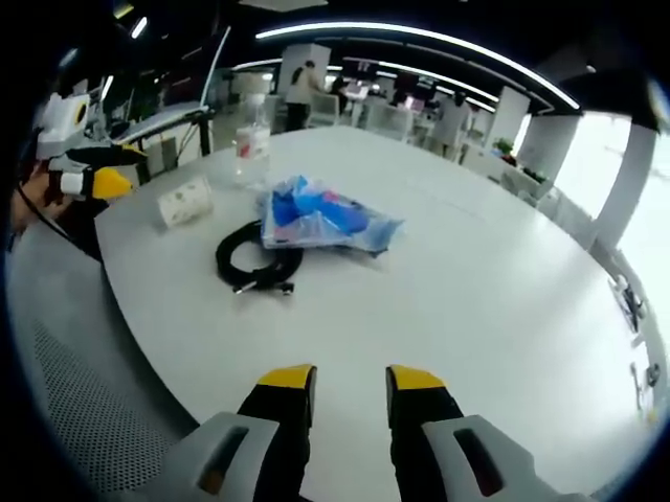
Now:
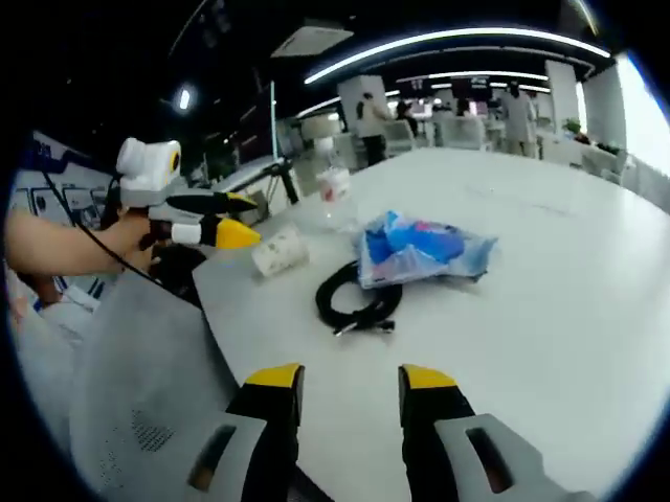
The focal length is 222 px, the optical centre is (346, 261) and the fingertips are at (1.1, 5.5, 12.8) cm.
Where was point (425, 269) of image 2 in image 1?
[328, 237]
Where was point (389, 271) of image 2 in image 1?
[293, 234]
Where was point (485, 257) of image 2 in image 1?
[387, 236]
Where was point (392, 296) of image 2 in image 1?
[292, 259]
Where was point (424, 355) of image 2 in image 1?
[322, 321]
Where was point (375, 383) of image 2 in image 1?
[270, 343]
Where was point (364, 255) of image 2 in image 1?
[269, 215]
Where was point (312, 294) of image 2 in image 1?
[213, 248]
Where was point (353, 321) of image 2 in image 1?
[252, 280]
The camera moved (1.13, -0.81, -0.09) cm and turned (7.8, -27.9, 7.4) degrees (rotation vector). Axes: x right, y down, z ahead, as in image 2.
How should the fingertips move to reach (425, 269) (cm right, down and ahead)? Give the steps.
Same point in image 1: (328, 237)
Lens distortion: too large to triangulate
Depth by eye ≈ 22.6 cm
Right of the camera ≈ 8.4 cm
Down from the camera ≈ 0.9 cm
From the fingertips = (right, down, depth) - fingertips = (8.4, 0.9, 22.6) - (1.1, 5.5, 12.8) = (7.3, -4.6, 9.8) cm
Between the fingers? no
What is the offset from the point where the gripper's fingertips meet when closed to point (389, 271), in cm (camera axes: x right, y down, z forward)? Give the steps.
Same point in image 1: (293, 234)
Lens distortion: too large to triangulate
Depth by eye ≈ 23.2 cm
Right of the camera = (x - centre x) · depth / focal length = (389 - 346) · 23.2 / 222 = 4.5 cm
Down from the camera = (y - centre y) · depth / focal length = (271 - 261) · 23.2 / 222 = 1.0 cm
From the fingertips = (right, down, depth) - fingertips = (4.5, 1.0, 23.2) - (1.1, 5.5, 12.8) = (3.4, -4.5, 10.4) cm
Between the fingers? no
